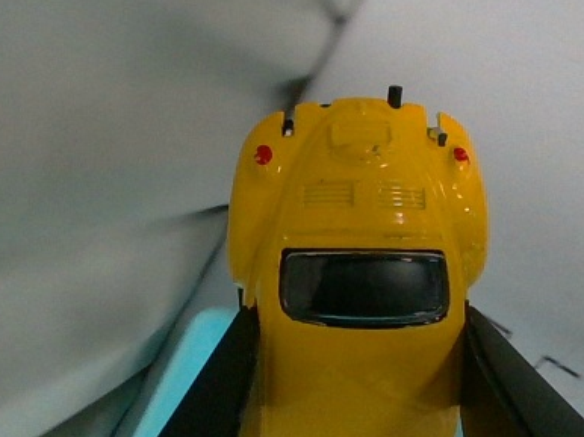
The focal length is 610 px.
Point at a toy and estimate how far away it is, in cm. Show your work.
Location: (359, 223)
Opposite edges: (259, 315), (465, 294)
Size in the image = √((465 - 259)² + (315 - 294)²) = 207 px
Physical size ≈ 3.2 cm
Depth = focal length · physical size / size in the image = 610 · 3.2 / 207 = 9.4 cm
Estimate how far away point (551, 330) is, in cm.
31.6
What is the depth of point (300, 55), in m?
0.330
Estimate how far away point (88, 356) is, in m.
0.293
